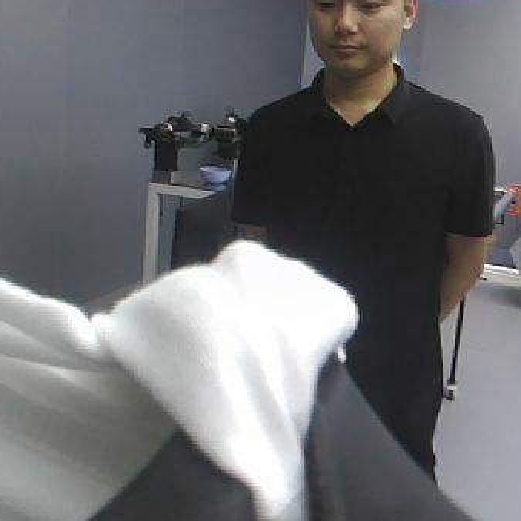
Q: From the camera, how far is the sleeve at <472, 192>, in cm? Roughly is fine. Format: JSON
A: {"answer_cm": 126}
